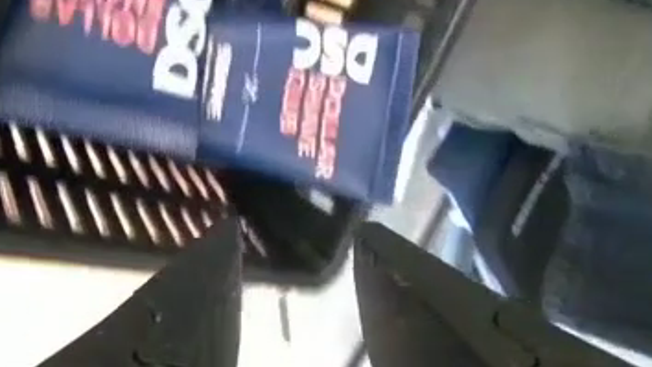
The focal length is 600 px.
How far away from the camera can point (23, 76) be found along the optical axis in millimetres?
117

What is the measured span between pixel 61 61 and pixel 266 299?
0.357ft

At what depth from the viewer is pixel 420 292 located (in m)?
0.078

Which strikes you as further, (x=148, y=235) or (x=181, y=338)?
(x=148, y=235)

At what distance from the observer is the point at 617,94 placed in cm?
57.7

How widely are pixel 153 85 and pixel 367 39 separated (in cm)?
5.5

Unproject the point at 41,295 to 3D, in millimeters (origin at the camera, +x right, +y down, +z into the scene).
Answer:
(-92, 37, 184)

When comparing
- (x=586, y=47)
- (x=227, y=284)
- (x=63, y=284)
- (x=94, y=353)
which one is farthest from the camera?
(x=586, y=47)

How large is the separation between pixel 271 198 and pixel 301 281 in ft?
0.090

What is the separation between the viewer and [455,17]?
165 millimetres

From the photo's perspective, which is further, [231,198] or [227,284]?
[231,198]

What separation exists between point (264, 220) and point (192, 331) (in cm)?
12.4

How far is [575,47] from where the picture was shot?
0.600 meters

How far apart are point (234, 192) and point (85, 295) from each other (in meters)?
0.063

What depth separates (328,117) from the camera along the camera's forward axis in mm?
161

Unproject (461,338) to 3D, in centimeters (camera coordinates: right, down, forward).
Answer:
(1.4, 1.6, 6.7)

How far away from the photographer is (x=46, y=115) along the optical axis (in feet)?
0.412

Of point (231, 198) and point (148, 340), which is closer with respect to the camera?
point (148, 340)

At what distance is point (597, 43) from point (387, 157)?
1.646 ft

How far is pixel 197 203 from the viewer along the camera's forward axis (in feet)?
0.595

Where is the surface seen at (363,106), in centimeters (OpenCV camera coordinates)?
(0.9, -2.0, 15.9)

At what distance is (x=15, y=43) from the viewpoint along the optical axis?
113mm

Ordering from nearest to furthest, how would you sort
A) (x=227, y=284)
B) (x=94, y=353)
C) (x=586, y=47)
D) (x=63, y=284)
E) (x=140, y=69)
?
(x=94, y=353), (x=227, y=284), (x=140, y=69), (x=63, y=284), (x=586, y=47)
